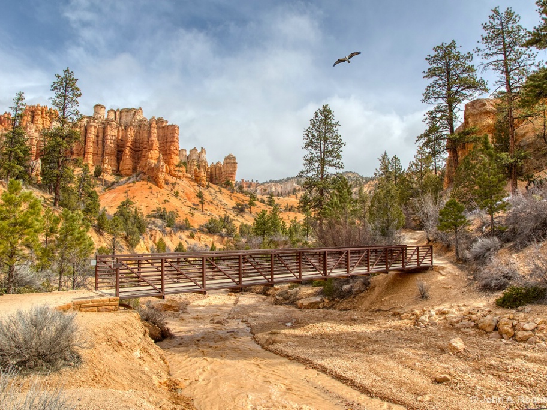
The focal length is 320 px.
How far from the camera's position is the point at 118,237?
1443 inches

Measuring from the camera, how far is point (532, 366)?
322 inches

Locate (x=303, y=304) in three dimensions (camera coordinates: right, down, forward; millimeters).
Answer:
(1795, 6092, 19252)

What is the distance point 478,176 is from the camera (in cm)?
1897

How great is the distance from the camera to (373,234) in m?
22.8

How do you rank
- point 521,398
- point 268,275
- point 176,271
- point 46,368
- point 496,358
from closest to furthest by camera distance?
1. point 46,368
2. point 521,398
3. point 496,358
4. point 176,271
5. point 268,275

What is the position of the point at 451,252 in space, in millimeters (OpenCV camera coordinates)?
(11061, 2929, 19778)

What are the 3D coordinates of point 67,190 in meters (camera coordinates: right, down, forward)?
(-22.87, -1.62, 34.57)

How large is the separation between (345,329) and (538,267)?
7.39 meters

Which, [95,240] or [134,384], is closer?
[134,384]

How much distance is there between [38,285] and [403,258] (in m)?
18.4

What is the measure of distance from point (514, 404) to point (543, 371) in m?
1.72

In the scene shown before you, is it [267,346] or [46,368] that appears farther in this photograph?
[267,346]

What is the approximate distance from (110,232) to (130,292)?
26152 millimetres

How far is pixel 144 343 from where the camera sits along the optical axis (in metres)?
8.87

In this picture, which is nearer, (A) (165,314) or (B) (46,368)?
(B) (46,368)

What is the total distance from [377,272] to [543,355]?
741 centimetres

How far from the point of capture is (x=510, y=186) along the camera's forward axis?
2567cm

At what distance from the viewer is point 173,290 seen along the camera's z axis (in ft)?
35.7

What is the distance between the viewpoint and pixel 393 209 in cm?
2808

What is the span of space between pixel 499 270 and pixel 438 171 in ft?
186

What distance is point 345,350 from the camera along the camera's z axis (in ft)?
36.8

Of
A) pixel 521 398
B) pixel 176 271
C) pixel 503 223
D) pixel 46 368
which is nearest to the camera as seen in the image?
pixel 46 368
